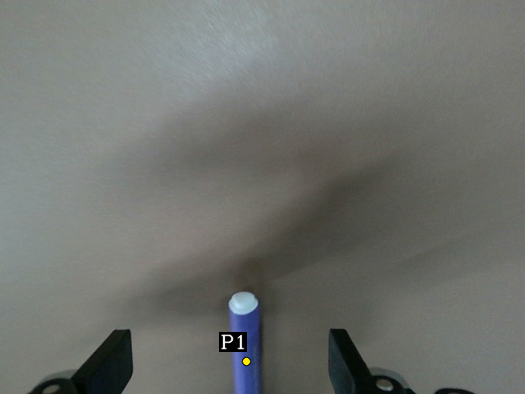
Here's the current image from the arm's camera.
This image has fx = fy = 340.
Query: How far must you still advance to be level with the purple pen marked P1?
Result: 0.8 inches.
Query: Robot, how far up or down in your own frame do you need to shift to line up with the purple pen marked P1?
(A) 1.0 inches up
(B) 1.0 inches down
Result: B
